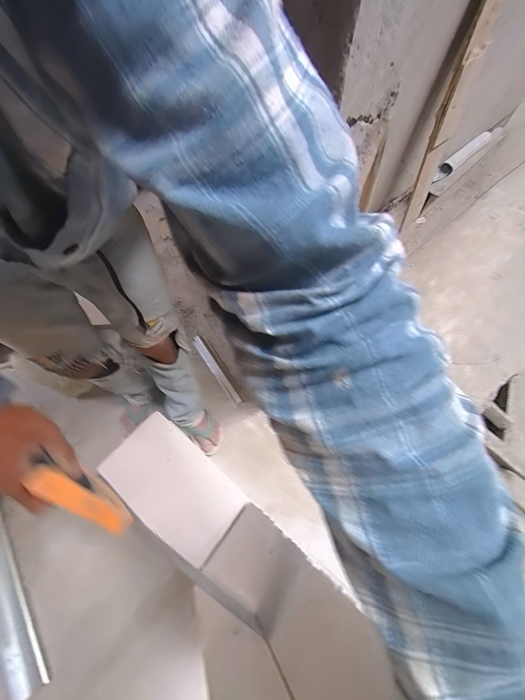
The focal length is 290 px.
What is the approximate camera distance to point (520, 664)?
0.315 ft

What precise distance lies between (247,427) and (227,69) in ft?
3.46

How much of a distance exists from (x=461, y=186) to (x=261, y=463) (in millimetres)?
1995

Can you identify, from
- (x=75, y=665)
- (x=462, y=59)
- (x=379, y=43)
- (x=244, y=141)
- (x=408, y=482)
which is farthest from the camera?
(x=462, y=59)

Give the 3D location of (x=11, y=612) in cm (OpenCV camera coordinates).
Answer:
(-70.5, 73.8, 82.1)

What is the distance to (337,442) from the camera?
11.5 cm

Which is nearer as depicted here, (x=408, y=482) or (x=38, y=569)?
(x=408, y=482)

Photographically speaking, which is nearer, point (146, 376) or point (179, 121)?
point (179, 121)

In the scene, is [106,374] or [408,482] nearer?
[408,482]

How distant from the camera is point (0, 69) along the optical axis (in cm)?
10.1

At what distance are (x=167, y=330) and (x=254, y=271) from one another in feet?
1.99

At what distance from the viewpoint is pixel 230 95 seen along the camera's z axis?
83 mm

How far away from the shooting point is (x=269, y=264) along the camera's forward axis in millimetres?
107

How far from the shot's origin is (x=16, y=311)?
49.9 cm

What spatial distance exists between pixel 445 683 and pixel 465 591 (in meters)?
0.04

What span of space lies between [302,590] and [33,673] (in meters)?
0.95

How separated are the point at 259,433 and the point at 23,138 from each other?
3.327 feet

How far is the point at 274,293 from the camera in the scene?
0.11m

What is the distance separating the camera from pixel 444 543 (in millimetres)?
108

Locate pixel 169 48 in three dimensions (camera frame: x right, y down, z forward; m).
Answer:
(-0.027, -0.087, 0.084)

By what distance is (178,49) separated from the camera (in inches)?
3.31

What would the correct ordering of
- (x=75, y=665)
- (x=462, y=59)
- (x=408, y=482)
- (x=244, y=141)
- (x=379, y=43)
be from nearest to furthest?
1. (x=244, y=141)
2. (x=408, y=482)
3. (x=379, y=43)
4. (x=75, y=665)
5. (x=462, y=59)

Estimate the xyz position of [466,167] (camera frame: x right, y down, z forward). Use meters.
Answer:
(1.183, -1.054, 1.690)
